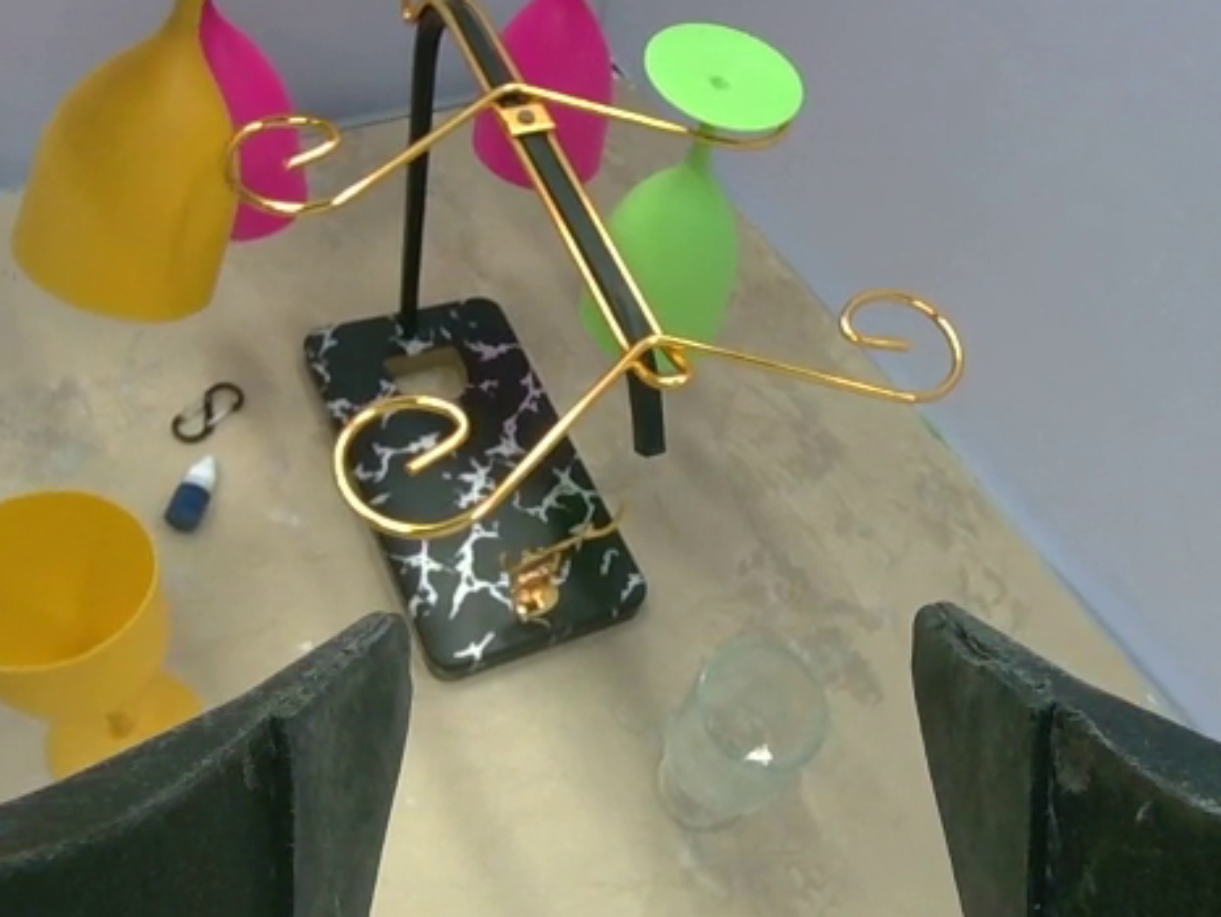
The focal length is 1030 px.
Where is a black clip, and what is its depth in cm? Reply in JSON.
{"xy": [189, 425], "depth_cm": 64.5}
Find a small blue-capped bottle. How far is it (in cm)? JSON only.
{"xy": [189, 499], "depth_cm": 60.1}
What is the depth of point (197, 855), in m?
0.083
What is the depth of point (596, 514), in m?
0.655
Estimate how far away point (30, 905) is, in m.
0.062
